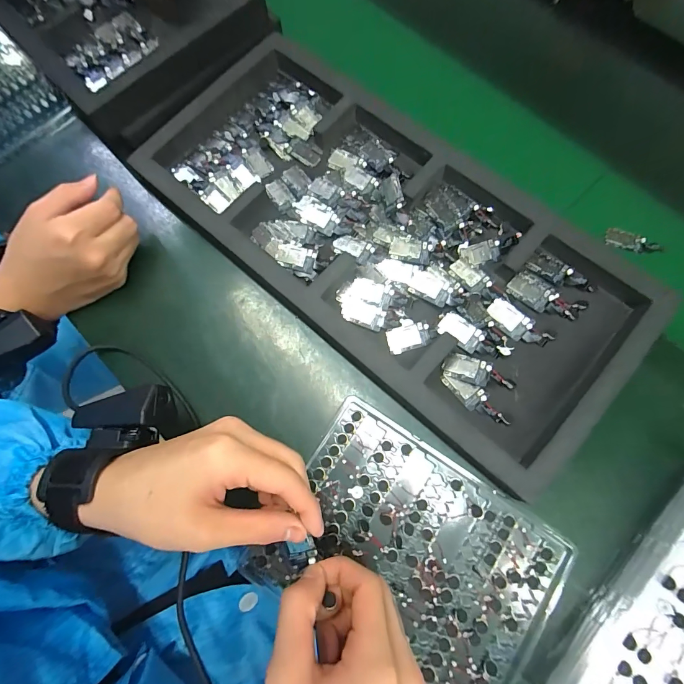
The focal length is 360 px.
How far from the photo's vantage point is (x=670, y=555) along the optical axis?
10.18 inches

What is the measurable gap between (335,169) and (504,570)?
396 millimetres

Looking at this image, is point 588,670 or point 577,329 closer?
point 588,670

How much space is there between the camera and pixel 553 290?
0.33 m

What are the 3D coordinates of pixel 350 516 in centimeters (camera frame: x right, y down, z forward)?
(0.7, 14.5, 29.6)

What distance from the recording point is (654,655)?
244 mm

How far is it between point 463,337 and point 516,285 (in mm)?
72

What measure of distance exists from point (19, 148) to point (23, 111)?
65 mm

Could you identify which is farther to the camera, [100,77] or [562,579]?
[100,77]

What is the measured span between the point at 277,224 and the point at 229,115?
0.480ft

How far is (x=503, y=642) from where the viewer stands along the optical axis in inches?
10.75

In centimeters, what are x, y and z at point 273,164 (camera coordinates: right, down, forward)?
(-7.3, -18.8, 38.1)

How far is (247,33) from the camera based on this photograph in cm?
37.7

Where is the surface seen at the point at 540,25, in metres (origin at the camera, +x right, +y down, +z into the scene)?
(0.282, -0.449, 0.520)

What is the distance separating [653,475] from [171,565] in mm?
448

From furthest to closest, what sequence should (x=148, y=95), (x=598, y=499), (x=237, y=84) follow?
1. (x=237, y=84)
2. (x=148, y=95)
3. (x=598, y=499)

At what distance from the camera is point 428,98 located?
55.0 cm

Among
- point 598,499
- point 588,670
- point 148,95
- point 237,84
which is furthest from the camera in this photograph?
point 237,84

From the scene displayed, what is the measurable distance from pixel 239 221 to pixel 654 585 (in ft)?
1.46

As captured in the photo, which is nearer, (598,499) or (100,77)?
(598,499)

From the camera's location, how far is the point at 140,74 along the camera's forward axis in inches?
14.01

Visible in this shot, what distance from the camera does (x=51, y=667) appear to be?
206 millimetres

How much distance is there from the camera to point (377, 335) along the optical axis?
323 mm
